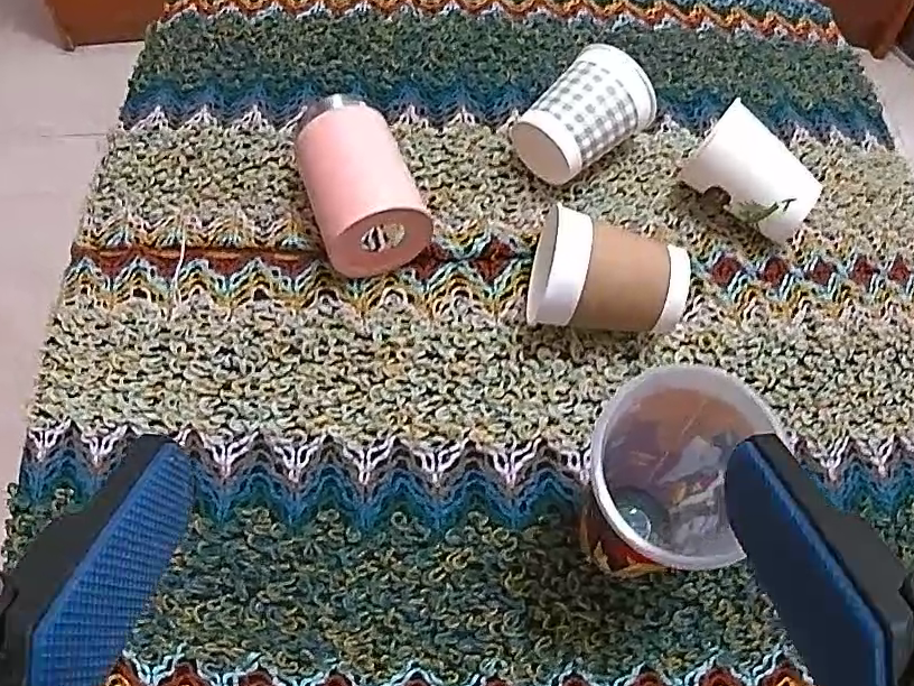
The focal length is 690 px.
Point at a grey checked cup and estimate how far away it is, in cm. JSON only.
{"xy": [585, 113], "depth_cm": 43.7}
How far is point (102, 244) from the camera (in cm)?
43.5
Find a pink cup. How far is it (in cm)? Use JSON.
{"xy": [363, 203], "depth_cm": 38.4}
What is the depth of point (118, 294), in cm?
41.8
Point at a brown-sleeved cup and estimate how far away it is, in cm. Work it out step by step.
Position in the image: (607, 272)
Endpoints: (600, 331), (620, 227)
Span in the image = sqrt((620 - 600)**2 + (331 - 227)**2) = 106 px
True span ~ 6.0 cm
Depth = focal length * true span / span in the image = 690 * 6.0 / 106 = 39.1 cm
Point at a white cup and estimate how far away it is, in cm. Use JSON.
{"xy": [749, 172], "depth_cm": 42.1}
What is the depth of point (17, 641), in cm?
6.0
